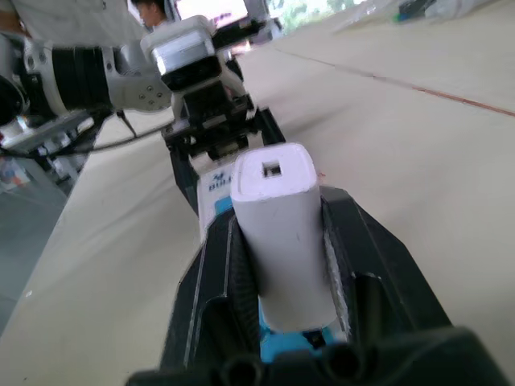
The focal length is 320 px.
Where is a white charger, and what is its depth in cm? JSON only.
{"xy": [274, 188], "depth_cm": 7.7}
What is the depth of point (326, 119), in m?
0.307
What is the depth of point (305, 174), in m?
0.079
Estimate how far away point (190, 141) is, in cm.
24.4
